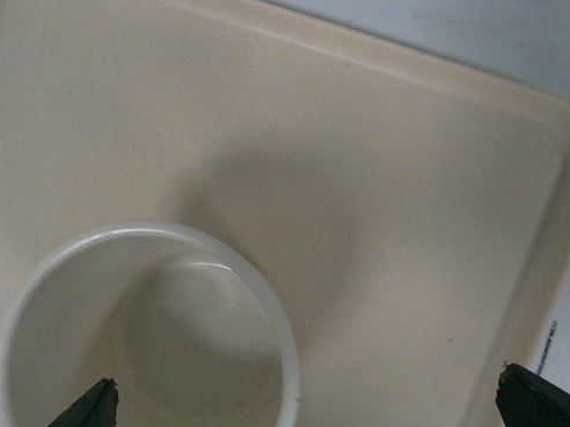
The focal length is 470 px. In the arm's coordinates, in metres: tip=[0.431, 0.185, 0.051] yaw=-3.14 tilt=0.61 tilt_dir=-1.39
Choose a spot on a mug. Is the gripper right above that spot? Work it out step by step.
Mug: at (146, 305)
Where the gripper would land: (291, 360)
Gap right in the picture ≈ -0.073 m
Gap up in the picture ≈ 0.017 m
Picture right, in the arm's axes = (cos(yaw), sin(yaw)) = (cos(-3.14), sin(-3.14)) = (-1.000, -0.002)
Picture up, in the arm's axes = (-sin(yaw), cos(yaw)) = (0.002, -1.000)
Move = gap right * picture right + gap up * picture up = -0.073 * (-1.000, -0.002) + 0.017 * (0.002, -1.000) = (0.073, -0.017) m
Target = tip + move = (0.431, 0.185) + (0.073, -0.017) = (0.504, 0.168) m
Distance to move = sqrt(0.073^2 + (-0.017)^2) = 0.075 m
Lined up (within 0.02 m)? 0.075 >= 0.02, so no
